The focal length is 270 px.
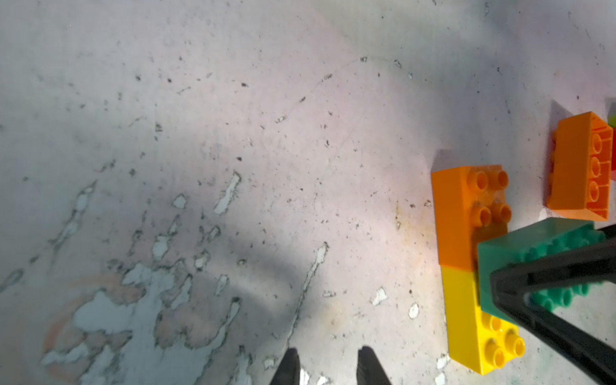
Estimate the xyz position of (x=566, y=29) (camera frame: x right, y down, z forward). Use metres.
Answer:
(0.204, -0.120, 0.200)

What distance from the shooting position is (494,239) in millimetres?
122

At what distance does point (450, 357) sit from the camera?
0.138m

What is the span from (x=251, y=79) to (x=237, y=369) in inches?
4.11

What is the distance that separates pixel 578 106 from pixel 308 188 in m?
0.241

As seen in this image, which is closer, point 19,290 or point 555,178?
point 19,290

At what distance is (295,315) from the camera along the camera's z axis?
11.2 centimetres

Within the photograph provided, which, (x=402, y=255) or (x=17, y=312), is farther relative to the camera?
(x=402, y=255)

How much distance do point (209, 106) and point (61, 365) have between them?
8.9 cm

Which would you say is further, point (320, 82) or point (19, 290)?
point (320, 82)

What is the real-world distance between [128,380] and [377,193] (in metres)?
0.114

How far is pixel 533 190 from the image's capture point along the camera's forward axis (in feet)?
0.574

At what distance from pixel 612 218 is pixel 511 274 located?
22.0cm

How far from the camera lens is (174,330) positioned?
0.097m

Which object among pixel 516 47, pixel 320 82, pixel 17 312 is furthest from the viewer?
pixel 516 47

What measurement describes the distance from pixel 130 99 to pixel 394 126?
11.1cm

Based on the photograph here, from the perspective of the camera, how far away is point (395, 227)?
0.432ft

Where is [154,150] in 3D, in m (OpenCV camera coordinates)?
(-0.053, -0.014, 0.099)

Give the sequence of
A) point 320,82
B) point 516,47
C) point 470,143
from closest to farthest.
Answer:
1. point 320,82
2. point 470,143
3. point 516,47

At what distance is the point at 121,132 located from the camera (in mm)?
96

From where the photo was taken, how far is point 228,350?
102mm

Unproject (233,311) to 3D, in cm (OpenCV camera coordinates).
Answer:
(-2.8, 4.2, 10.4)

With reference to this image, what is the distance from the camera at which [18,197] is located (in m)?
0.086
